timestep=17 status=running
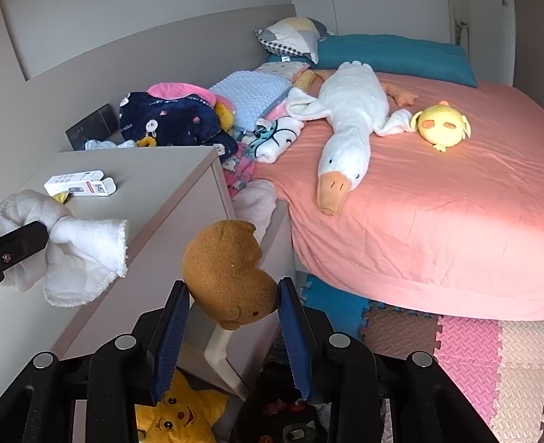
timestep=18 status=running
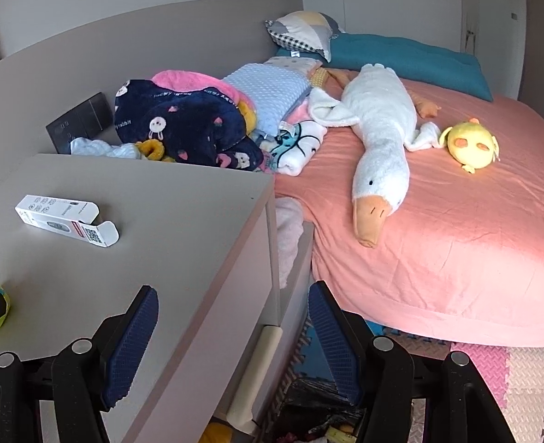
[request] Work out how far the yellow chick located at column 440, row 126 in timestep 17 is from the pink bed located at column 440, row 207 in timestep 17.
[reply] 332 mm
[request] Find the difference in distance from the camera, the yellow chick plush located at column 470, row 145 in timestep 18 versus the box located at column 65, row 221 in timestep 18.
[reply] 497 mm
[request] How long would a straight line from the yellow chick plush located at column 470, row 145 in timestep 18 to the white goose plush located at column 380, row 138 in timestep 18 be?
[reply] 340 mm
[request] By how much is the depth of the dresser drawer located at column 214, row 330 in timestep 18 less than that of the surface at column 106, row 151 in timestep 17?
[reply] 259 mm
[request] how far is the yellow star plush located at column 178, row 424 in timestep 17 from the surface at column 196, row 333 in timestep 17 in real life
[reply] 387 mm
